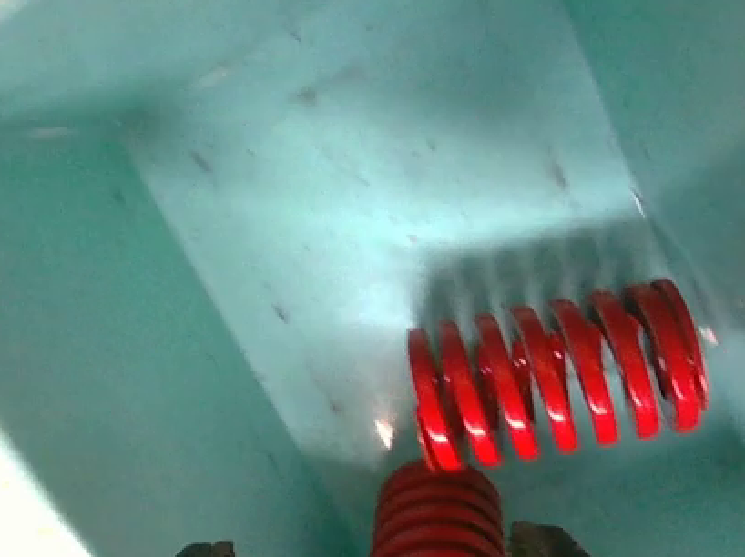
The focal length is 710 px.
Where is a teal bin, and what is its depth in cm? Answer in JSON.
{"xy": [275, 128], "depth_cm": 14.3}
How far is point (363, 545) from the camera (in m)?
0.171
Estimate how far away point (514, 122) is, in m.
0.139
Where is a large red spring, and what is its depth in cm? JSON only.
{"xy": [478, 395], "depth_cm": 13.0}
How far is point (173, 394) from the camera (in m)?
0.130
